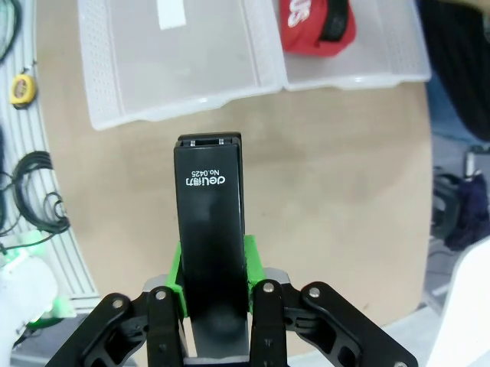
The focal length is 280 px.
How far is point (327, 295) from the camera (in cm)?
9.8
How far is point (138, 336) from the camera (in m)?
0.097
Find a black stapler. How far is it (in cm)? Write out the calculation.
Location: (210, 228)
Opposite edges: (180, 247), (244, 243)
Size in the image = sqrt((244 - 180)^2 + (247 - 243)^2) = 64 px
True size ≈ 2.6 cm
Distance from the camera = focal length * true size / size in the image = 280 * 2.6 / 64 = 11.4 cm
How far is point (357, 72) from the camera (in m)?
0.352
